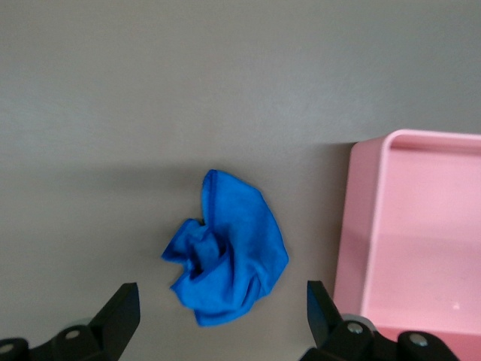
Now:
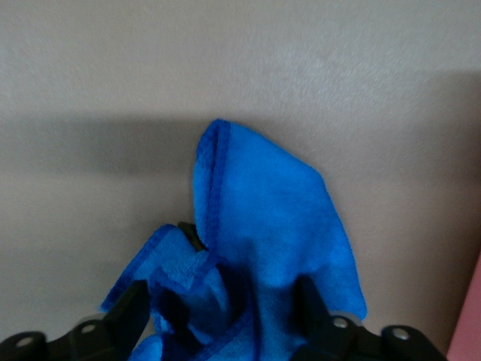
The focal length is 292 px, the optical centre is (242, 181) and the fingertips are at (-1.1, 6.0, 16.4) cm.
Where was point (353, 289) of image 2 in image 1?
[280, 246]
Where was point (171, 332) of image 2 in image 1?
[193, 269]
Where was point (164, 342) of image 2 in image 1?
[190, 274]
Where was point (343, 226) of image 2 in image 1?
[273, 215]
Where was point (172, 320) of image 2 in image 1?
[193, 261]
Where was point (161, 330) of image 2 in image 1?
[188, 270]
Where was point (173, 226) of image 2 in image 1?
[193, 219]
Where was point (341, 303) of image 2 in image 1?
[274, 253]
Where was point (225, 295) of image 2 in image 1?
[216, 245]
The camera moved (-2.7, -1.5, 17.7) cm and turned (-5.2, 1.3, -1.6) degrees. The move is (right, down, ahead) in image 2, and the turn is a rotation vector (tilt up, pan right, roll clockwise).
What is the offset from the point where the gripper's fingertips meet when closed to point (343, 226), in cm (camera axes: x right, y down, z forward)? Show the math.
In image 1: (273, 215)
Lens distortion: small
Without the rotation = (273, 215) rotated by (5.2, -1.3, 1.6) degrees = (266, 189)
Disparity in x = 266 − 343 = -77 px
Pixels from centre = 266 − 242 = 24 px
Depth = (focal length × move right − pixels from centre × move ahead) / disparity = (292 × (-2.7) − 24 × 17.7) / (-77) = (-788.4 − 424.8) / (-77) = -1213.2 / (-77) = 15.8 cm
Right of the camera = (x − centre x) × depth / focal length = (343 − 242) × 15.8 / 292 = 5.5 cm
Down from the camera = (y − centre y) × depth / focal length = (226 − 181) × 15.8 / 292 = 2.4 cm
Offset = (right, down, depth) − fingertips = (5.5, 2.4, 15.8) − (-1.1, 6.0, 16.4) = (6.6, -3.6, -0.6) cm
Is that point where the fingertips would close? no
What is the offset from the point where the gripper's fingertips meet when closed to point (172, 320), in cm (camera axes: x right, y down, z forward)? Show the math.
In image 1: (193, 261)
Lens distortion: small
Without the rotation = (193, 261) rotated by (5.2, -1.3, 1.6) degrees = (185, 232)
Disparity in y = 232 − 320 = -88 px
Pixels from centre = 232 − 181 = 51 px
Depth = (focal length × move down − pixels from centre × move ahead) / disparity = (292 × (-1.5) − 51 × 17.7) / (-88) = (-438 − 902.7) / (-88) = -1340.7 / (-88) = 15.2 cm
Right of the camera = (x − centre x) × depth / focal length = (172 − 242) × 15.2 / 292 = -3.6 cm
Down from the camera = (y − centre y) × depth / focal length = (320 − 181) × 15.2 / 292 = 7.2 cm
Offset = (right, down, depth) − fingertips = (-3.6, 7.2, 15.2) − (-1.1, 6.0, 16.4) = (-2.5, 1.2, -1.2) cm
Is that point where the fingertips would close? maybe
